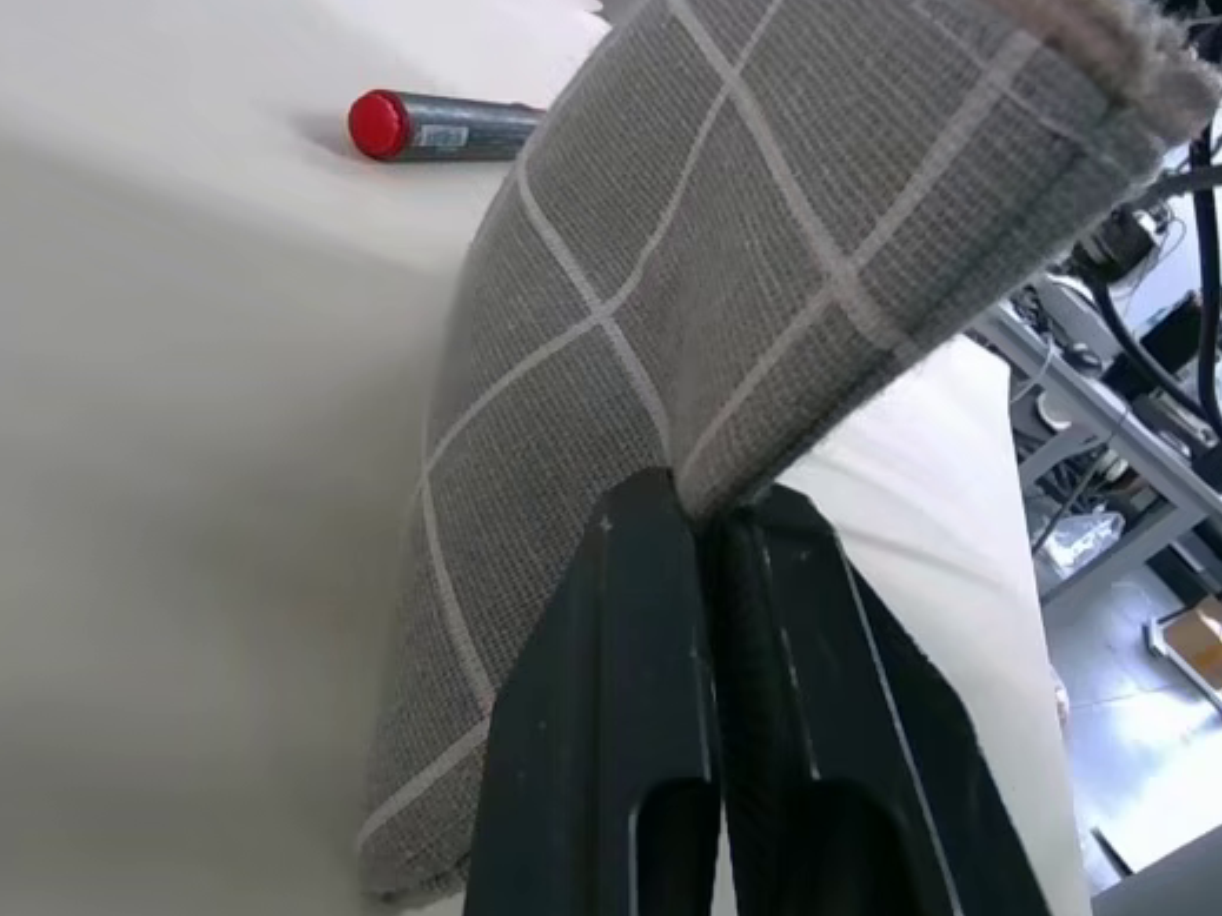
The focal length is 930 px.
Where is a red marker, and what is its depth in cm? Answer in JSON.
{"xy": [394, 125], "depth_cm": 23.3}
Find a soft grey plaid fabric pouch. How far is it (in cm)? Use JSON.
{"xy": [869, 102], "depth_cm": 7.7}
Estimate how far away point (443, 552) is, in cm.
12.0
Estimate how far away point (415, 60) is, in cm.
29.8
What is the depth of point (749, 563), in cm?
7.0
